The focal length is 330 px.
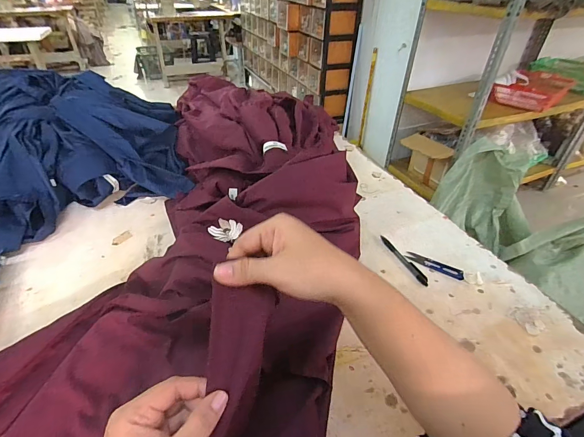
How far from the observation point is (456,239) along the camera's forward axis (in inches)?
26.13

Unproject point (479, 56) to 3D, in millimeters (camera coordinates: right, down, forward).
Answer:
(888, -765, 1542)

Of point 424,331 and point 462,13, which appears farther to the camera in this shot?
point 462,13

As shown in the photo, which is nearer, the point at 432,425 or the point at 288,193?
the point at 432,425

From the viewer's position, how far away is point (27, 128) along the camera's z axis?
0.712 meters

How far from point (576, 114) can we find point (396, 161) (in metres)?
1.194

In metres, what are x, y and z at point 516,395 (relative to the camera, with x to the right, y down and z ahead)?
(0.296, 0.234, 0.430)

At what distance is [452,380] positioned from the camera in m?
0.260

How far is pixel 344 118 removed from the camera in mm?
2402

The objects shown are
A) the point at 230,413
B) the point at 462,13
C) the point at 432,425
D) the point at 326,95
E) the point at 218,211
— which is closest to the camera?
the point at 230,413

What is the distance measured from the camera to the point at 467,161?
0.934 m

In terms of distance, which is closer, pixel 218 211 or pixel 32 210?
pixel 218 211

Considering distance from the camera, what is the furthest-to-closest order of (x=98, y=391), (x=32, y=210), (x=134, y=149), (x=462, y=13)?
(x=462, y=13) → (x=134, y=149) → (x=32, y=210) → (x=98, y=391)

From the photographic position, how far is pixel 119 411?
232 millimetres

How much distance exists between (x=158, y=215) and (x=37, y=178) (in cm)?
25.1

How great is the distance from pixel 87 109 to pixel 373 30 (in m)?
1.758

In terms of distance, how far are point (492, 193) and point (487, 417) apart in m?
0.867

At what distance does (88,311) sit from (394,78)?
6.173ft

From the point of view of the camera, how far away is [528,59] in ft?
6.537

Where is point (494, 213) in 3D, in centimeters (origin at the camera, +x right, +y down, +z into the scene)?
(60.0, -1.6, 96.9)

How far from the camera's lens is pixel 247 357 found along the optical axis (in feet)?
0.845

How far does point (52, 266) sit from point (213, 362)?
518mm

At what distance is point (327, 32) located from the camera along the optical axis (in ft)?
6.619
